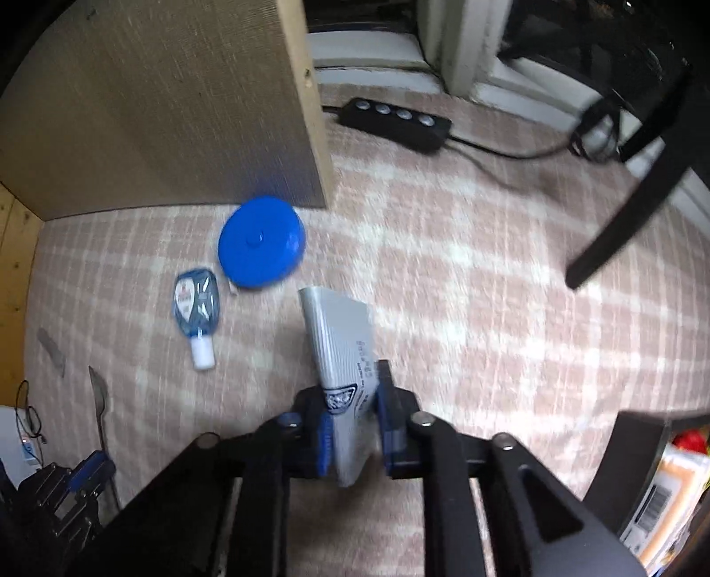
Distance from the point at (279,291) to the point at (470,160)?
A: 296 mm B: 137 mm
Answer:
B
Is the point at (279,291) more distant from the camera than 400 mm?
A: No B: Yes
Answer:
A
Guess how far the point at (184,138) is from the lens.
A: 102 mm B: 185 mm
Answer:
A
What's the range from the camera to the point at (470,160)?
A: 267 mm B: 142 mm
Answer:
B
